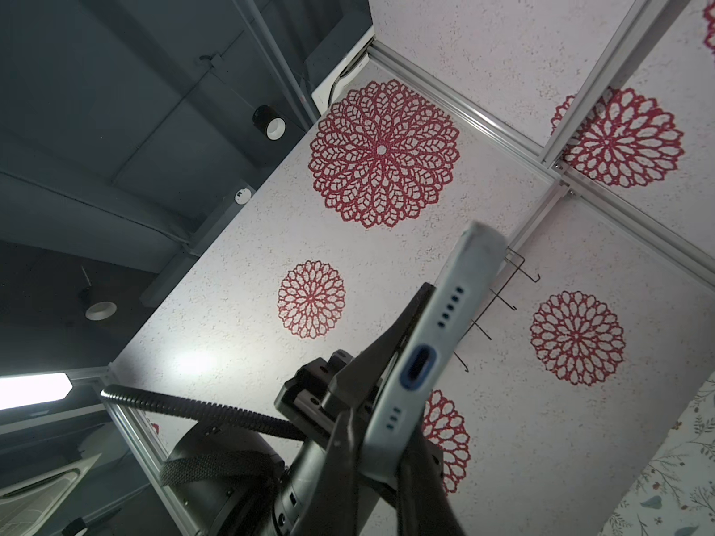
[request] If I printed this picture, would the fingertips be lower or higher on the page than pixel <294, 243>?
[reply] Lower.
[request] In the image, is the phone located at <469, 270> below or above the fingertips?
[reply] Above.
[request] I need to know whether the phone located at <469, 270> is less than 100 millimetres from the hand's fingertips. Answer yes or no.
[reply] Yes.
